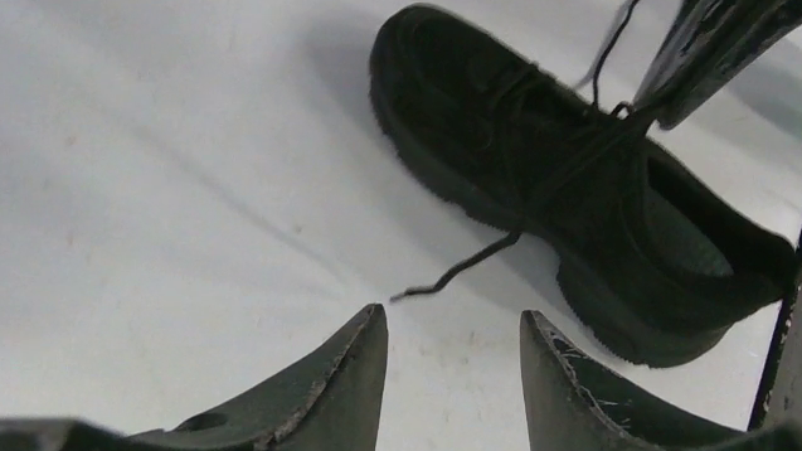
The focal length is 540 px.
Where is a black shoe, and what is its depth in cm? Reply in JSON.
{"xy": [552, 168], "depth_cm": 28.8}
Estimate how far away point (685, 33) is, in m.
0.131
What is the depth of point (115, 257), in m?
0.296
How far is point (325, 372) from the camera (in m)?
0.097
